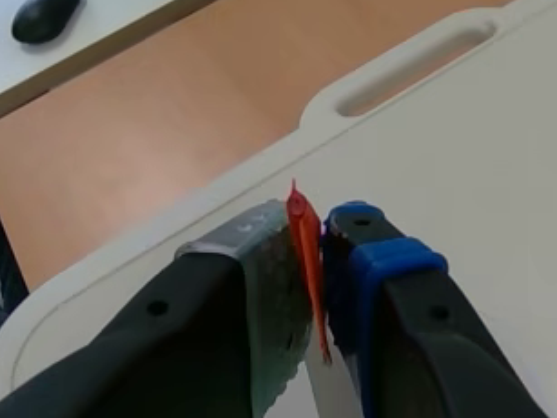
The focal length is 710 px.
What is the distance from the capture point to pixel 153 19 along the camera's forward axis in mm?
833

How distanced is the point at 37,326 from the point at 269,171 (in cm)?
12.8

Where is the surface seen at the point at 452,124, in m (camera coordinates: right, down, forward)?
(0.086, -0.042, 0.343)

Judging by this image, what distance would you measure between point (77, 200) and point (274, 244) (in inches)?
24.44

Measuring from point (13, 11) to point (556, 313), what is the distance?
2.668 ft

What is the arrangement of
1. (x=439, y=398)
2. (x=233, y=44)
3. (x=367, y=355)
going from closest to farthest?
1. (x=439, y=398)
2. (x=367, y=355)
3. (x=233, y=44)

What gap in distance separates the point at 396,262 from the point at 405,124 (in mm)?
260

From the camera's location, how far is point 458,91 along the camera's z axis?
1.162 ft

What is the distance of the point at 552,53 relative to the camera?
1.153 ft

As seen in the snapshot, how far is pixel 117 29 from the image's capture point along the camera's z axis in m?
0.828

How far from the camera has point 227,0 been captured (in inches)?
32.35

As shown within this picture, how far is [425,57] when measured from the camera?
1.274ft

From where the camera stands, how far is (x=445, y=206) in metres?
0.318

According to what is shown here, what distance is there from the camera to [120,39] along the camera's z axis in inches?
32.79

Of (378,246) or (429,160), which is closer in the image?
(378,246)

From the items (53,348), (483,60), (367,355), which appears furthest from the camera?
(483,60)

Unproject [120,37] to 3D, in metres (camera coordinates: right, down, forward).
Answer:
(-0.174, -0.193, 0.832)

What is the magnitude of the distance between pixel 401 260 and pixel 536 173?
236 millimetres

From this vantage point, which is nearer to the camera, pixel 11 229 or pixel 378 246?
pixel 378 246

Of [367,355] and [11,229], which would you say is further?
[11,229]

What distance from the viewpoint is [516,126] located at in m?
0.332

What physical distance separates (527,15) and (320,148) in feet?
0.450

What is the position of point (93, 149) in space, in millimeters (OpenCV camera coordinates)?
(-180, -59, 740)
